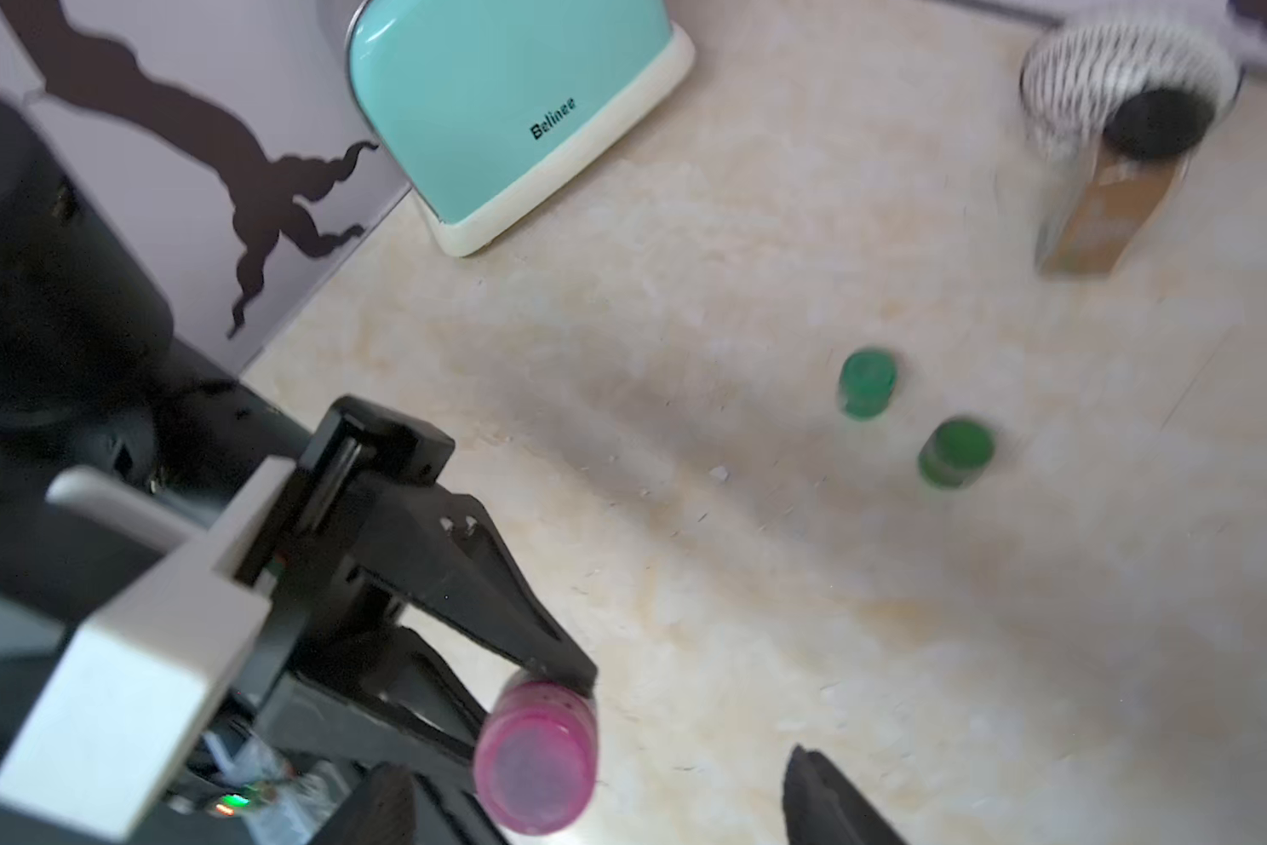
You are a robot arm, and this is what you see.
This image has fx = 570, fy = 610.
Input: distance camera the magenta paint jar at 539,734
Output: 0.150 meters
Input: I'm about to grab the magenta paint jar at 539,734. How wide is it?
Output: 0.032 meters
